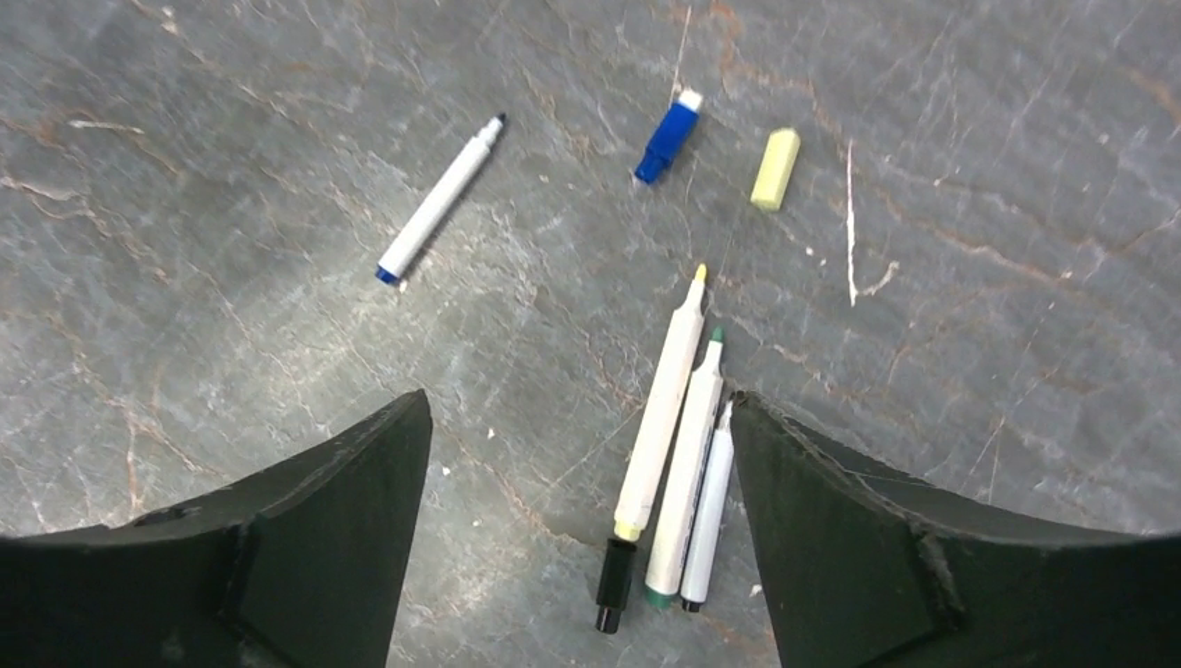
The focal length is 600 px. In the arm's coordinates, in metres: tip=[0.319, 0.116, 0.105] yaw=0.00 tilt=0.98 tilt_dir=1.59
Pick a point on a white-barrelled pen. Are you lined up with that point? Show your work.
White-barrelled pen: at (710, 501)
Going straight down, the gripper lands at: (590, 398)
Error right in the image ≈ 0.047 m
Error up in the image ≈ -0.039 m
Image right, in the arm's axes = (cos(yaw), sin(yaw)) = (cos(0.00), sin(0.00)) = (1.000, 0.000)
Image up, in the arm's axes = (-sin(yaw), cos(yaw)) = (0.000, 1.000)
Move = error right × image right + error up × image up = 0.047 × (1.000, 0.000) + (-0.039) × (0.000, 1.000) = (0.047, -0.039) m
Target = tip + move = (0.319, 0.116) + (0.047, -0.039) = (0.366, 0.077) m
Distance to move = √(0.047² + (-0.039)²) = 0.061 m
Lined up (within 0.02 m)? 0.061 ≥ 0.02, so no
